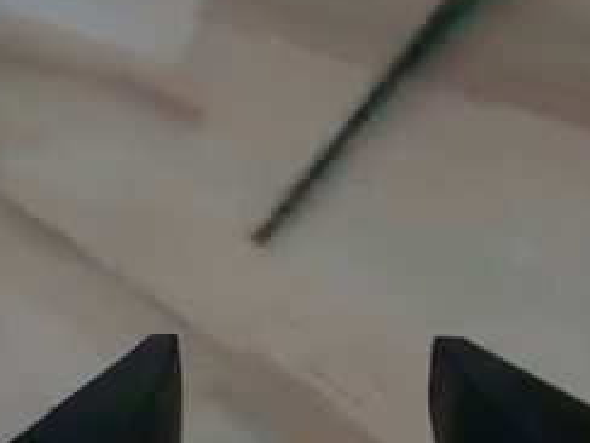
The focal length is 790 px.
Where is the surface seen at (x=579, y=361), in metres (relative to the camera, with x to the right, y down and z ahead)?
(0.076, 0.038, 0.218)

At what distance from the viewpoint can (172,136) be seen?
329mm

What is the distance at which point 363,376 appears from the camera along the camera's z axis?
258 mm

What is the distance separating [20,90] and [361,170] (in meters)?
0.23

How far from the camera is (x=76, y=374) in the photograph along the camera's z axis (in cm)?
34.9

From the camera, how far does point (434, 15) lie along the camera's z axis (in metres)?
0.25

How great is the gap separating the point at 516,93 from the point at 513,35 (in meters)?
0.02

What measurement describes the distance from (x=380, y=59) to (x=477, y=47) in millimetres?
35

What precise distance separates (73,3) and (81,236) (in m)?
0.12

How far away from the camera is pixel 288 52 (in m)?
0.30

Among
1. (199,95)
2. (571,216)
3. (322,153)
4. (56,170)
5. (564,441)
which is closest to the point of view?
(564,441)

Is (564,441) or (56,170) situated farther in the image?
(56,170)

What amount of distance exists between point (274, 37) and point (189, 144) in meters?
0.06

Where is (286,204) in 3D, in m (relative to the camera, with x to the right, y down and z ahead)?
(-0.004, -0.006, 0.286)

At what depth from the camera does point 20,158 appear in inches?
15.77

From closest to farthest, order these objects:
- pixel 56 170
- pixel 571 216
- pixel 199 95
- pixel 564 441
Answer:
pixel 564 441, pixel 571 216, pixel 199 95, pixel 56 170

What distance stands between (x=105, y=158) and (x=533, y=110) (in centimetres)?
19.8

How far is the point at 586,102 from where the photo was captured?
22.6 cm

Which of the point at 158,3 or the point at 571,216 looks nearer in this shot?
the point at 571,216

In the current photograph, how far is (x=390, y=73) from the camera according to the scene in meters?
0.26

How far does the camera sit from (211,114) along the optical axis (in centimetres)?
31.7

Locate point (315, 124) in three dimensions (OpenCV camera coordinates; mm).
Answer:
(7, -34, 284)

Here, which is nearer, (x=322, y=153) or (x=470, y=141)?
(x=470, y=141)
